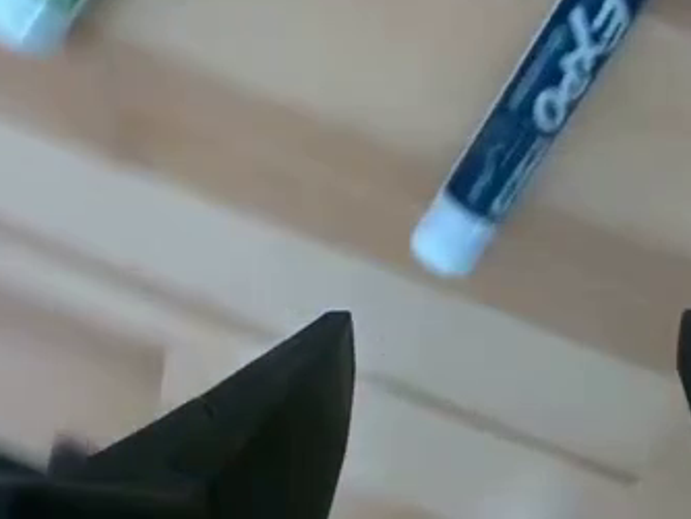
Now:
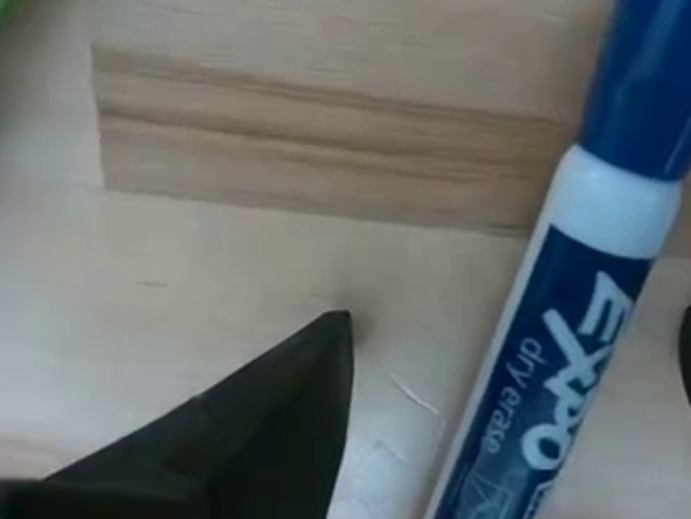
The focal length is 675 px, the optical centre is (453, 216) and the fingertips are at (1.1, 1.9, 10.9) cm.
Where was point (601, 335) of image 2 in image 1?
[603, 32]
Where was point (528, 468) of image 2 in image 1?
[533, 123]
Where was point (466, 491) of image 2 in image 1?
[490, 135]
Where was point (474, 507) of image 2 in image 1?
[492, 147]
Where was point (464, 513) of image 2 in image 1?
[484, 151]
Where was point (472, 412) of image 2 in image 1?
[508, 82]
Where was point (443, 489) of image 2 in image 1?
[476, 134]
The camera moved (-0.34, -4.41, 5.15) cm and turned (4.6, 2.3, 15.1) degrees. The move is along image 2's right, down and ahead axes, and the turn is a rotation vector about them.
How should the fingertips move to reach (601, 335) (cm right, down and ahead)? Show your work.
Same point in image 1: (603, 32)
Lens distortion: small
Corrected for the turn = (603, 32) rotated by (-4.6, -2.3, -15.1) degrees = (528, 61)
Parallax in y = 61 - 335 = -274 px
Pixels from centre = 61 - 216 = -155 px
Depth = (focal length * move down - pixels from centre * move ahead) / parallax = (675 * (-4.41) - (-155) * 5.15) / (-274) = (-2976.75 - (-798.25)) / (-274) = -2178.5 / (-274) = 8.0 cm
Right of the camera = (x - centre x) * depth / focal length = (601 - 453) * 8.0 / 675 = 1.8 cm
Down from the camera = (y - centre y) * depth / focal length = (335 - 216) * 8.0 / 675 = 1.4 cm
From the fingertips = (right, down, depth) - fingertips = (1.8, 1.4, 8.0) - (1.1, 1.9, 10.9) = (0.7, -0.5, -2.9) cm
Between the fingers? maybe
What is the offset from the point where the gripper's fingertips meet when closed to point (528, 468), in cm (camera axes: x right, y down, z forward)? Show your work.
Same point in image 1: (533, 123)
Lens distortion: small
Corrected for the turn = (533, 123) rotated by (-4.6, -2.3, -15.1) degrees = (486, 164)
Parallax in y = 164 - 468 = -304 px
Pixels from centre = 164 - 216 = -52 px
Depth = (focal length * move down - pixels from centre * move ahead) / parallax = (675 * (-4.41) - (-52) * 5.15) / (-304) = (-2976.75 - (-267.8)) / (-304) = -2708.95 / (-304) = 8.9 cm
Right of the camera = (x - centre x) * depth / focal length = (528 - 453) * 8.9 / 675 = 1.0 cm
Down from the camera = (y - centre y) * depth / focal length = (468 - 216) * 8.9 / 675 = 3.3 cm
From the fingertips = (right, down, depth) - fingertips = (1.0, 3.3, 8.9) - (1.1, 1.9, 10.9) = (-0.1, 1.4, -2.0) cm
Between the fingers? yes
